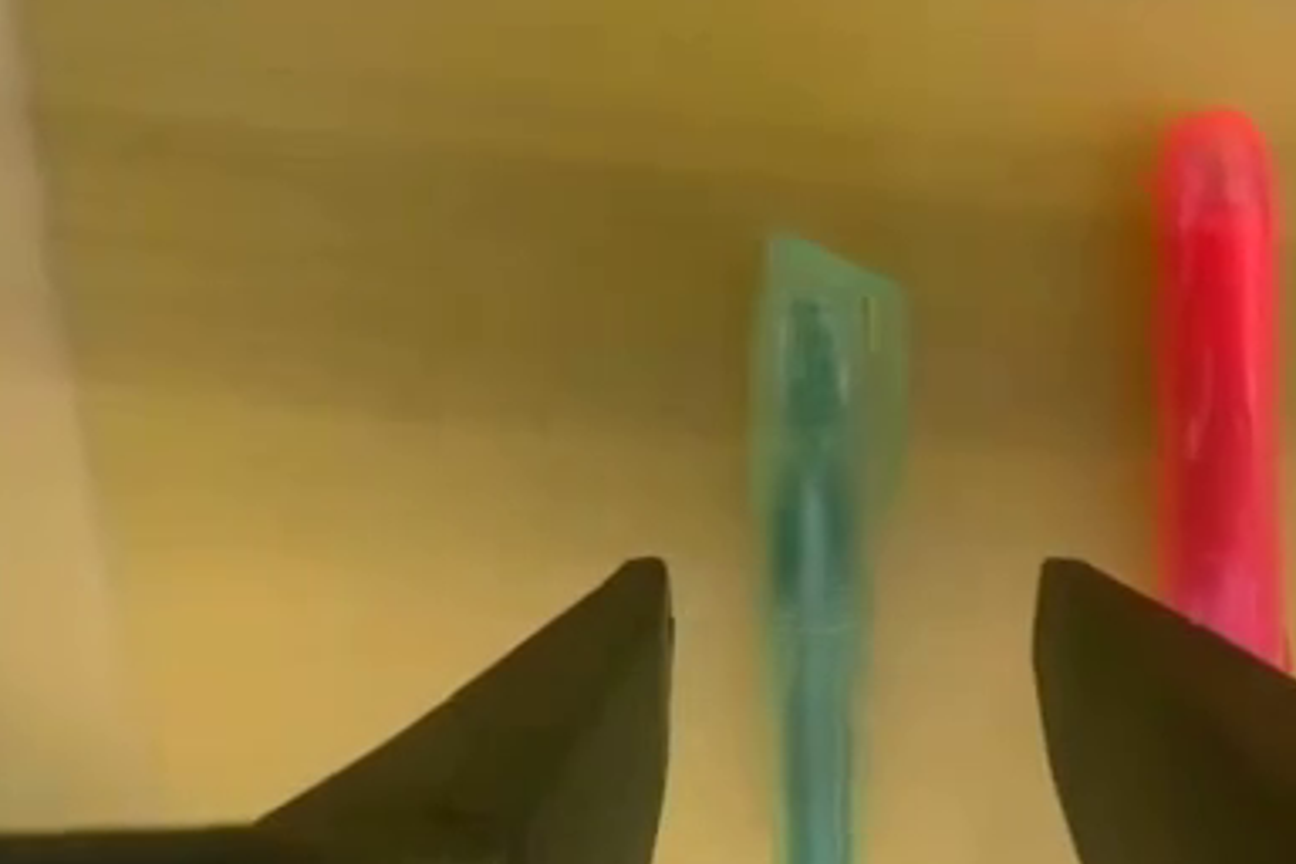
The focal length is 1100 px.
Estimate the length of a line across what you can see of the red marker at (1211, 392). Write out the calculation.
Real span ≈ 1.1 cm
Edges: (1157, 394), (1275, 390)
Span in pixels = √((1275 − 1157)² + (394 − 390)²) = 118 px
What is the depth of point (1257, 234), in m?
0.10
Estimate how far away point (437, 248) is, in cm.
10.8
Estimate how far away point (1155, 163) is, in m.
0.10
